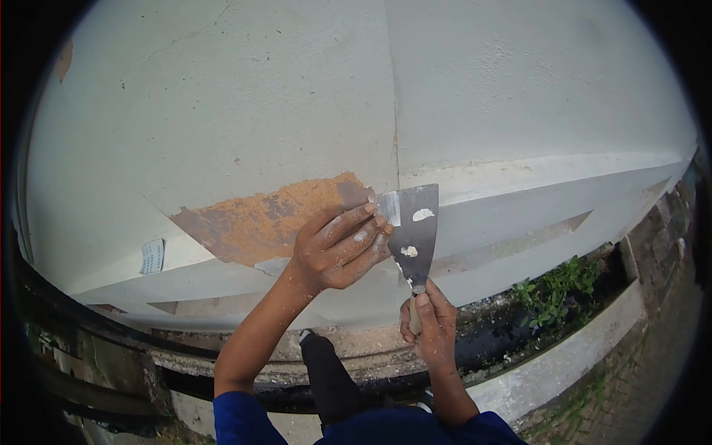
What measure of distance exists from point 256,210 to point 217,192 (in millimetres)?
47

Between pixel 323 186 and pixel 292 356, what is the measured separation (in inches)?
47.51

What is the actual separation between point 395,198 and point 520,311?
6.597 ft

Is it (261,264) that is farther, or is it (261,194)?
(261,264)

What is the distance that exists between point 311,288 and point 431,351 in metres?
0.16

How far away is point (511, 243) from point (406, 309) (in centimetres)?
68.7

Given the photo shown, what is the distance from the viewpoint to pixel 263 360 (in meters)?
0.27

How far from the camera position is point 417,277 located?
25.5 cm

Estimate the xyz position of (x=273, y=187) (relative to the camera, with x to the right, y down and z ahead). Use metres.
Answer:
(-0.082, -0.041, 0.197)

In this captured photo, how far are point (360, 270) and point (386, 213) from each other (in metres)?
0.07

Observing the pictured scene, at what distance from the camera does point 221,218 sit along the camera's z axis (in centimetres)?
21.8

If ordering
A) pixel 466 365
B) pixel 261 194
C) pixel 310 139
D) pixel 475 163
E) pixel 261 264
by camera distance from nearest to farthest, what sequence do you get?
pixel 310 139, pixel 261 194, pixel 475 163, pixel 261 264, pixel 466 365

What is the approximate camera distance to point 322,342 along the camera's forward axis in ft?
2.37

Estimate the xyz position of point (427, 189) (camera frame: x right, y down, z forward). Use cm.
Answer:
(6.7, -4.3, 22.4)

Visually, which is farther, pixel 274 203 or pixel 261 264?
pixel 261 264

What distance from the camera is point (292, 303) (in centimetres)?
25.6

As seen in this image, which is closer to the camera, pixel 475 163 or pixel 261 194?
pixel 261 194

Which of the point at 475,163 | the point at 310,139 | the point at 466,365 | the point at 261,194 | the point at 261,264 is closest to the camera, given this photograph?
the point at 310,139

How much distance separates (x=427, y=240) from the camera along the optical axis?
0.24 metres

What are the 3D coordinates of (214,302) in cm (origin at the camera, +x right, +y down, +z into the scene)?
(-62.5, 29.7, 78.6)

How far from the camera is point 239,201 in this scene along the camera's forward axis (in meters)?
0.20

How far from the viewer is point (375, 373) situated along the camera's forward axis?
1030 millimetres

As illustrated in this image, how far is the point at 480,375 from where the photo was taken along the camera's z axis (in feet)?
3.83
